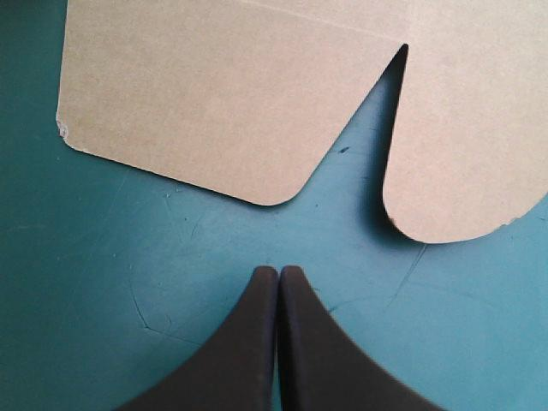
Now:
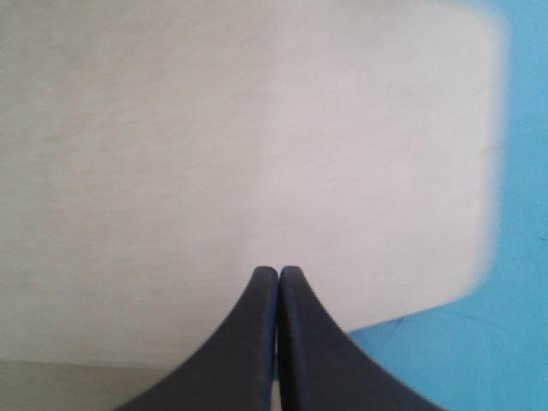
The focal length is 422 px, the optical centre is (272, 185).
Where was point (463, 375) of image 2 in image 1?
[457, 352]
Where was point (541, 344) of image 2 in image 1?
[536, 324]
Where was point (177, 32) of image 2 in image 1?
out of view
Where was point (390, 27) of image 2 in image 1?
out of view
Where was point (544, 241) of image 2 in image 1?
[544, 221]
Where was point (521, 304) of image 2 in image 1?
[518, 283]
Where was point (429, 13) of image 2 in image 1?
out of view
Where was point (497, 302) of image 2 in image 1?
[494, 281]
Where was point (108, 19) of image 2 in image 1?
out of view
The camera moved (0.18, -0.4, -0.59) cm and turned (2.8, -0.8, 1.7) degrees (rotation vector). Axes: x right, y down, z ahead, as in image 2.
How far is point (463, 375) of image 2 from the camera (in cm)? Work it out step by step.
Match in image 1: (457, 352)
Lens distortion: small
Corrected for the turn = (457, 352) rotated by (-2.8, 0.8, -1.7) degrees = (473, 372)
Parallax in x = 473 - 463 = 10 px
Pixels from centre = 473 - 272 = 201 px
Depth = (focal length × move right - pixels from centre × move ahead) / parallax = (422 × 0.18 - 201 × (-0.59)) / 10 = (75.96 - (-118.59)) / 10 = 194.55 / 10 = 19.5 cm
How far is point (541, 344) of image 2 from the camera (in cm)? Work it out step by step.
Match in image 1: (536, 324)
Lens distortion: small
Corrected for the turn = (536, 324) rotated by (-2.8, 0.8, -1.7) degrees = (553, 340)
Parallax in x = 553 - 541 = 12 px
Pixels from centre = 553 - 272 = 281 px
Depth = (focal length × move right - pixels from centre × move ahead) / parallax = (422 × 0.18 - 281 × (-0.59)) / 12 = (75.96 - (-165.79)) / 12 = 241.75 / 12 = 20.1 cm
